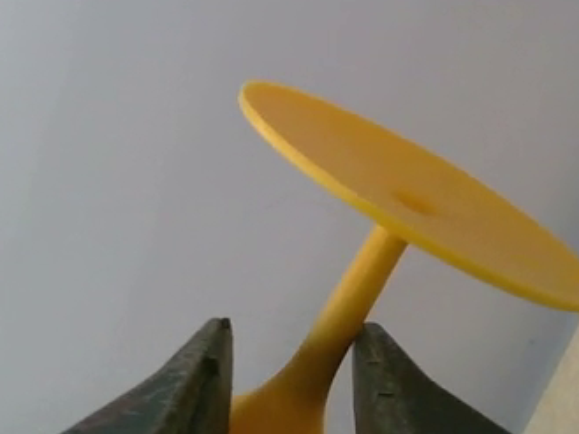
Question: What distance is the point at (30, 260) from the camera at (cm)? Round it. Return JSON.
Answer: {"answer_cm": 73}

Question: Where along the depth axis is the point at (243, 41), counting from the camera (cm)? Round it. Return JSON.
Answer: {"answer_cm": 69}

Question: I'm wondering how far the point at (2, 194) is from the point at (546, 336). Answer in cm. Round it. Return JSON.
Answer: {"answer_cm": 62}

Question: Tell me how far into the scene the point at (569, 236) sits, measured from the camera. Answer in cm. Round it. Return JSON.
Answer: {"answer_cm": 77}

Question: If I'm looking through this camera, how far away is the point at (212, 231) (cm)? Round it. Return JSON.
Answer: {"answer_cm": 73}

